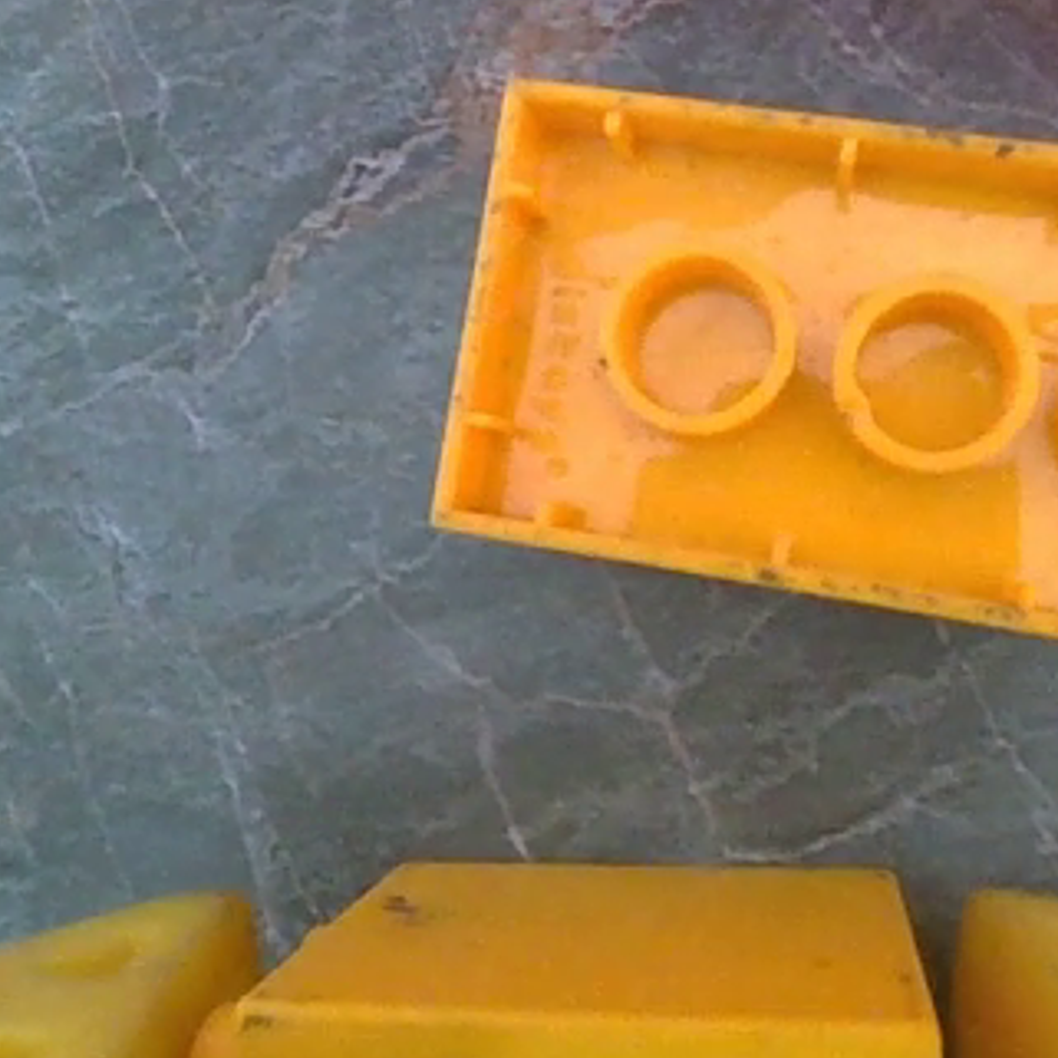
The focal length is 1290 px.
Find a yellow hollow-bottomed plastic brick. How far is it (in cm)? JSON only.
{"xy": [1049, 390], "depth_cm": 8.9}
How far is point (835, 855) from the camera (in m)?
0.10
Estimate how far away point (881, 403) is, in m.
0.09
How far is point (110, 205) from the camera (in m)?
0.11
